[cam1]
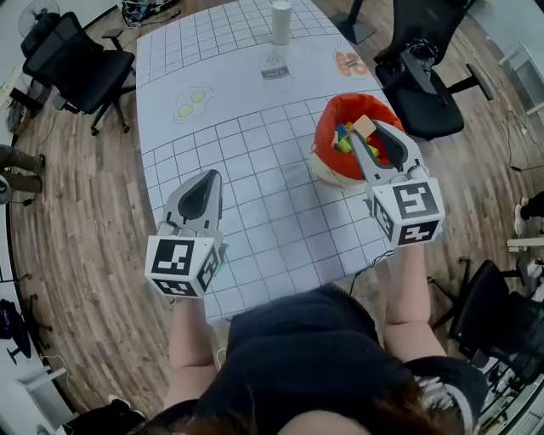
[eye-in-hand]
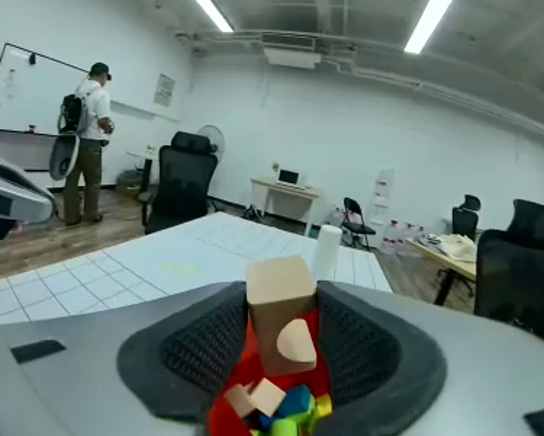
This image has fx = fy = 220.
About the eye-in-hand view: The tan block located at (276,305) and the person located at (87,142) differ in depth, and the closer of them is the tan block.
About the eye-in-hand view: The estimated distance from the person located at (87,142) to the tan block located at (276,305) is 2.5 meters.
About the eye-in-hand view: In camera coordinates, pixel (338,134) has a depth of 3.5 meters.
